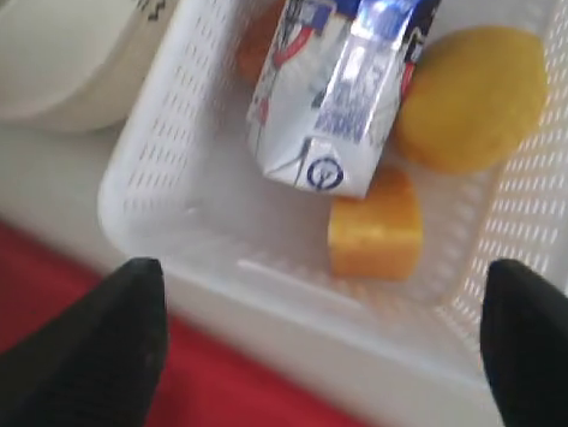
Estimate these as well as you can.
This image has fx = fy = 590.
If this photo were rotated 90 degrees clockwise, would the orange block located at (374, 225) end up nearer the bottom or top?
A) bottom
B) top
A

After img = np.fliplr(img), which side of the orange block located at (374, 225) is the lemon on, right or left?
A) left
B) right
A

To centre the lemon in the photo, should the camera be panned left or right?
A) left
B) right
B

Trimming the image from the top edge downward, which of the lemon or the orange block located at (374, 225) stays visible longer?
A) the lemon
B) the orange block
B

